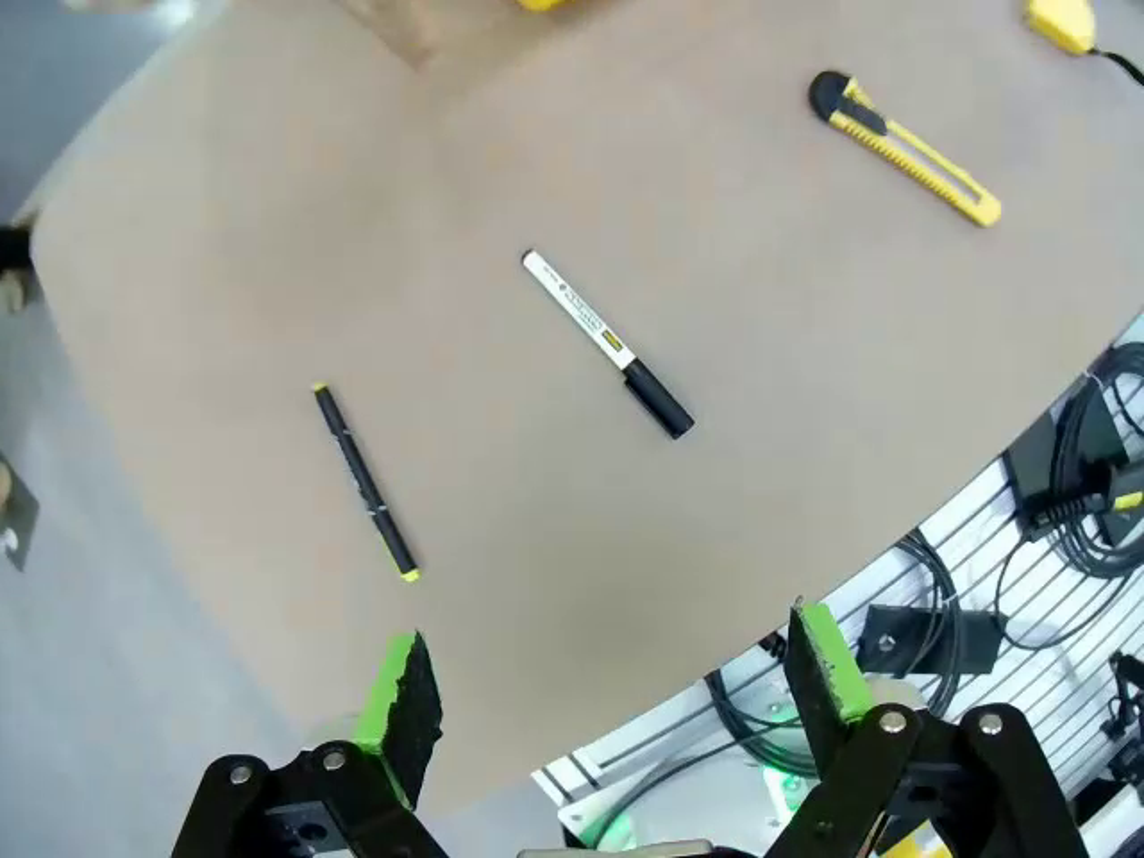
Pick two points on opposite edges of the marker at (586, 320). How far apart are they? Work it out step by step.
True span: about 13.7 cm
Edges: (526, 254), (685, 431)
Span in pixels = sqrt((685 - 526)^2 + (431 - 254)^2) = 238 px
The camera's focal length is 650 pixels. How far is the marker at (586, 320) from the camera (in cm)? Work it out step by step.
Distance from the camera = focal length * true span / span in pixels = 650 * 13.7 / 238 = 37.4 cm
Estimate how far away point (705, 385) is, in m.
0.37
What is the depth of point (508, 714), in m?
0.39
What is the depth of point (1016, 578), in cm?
49.6
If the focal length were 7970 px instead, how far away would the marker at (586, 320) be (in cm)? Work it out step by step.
Distance from the camera = focal length * true span / span in pixels = 7970 * 13.7 / 238 = 458.8 cm
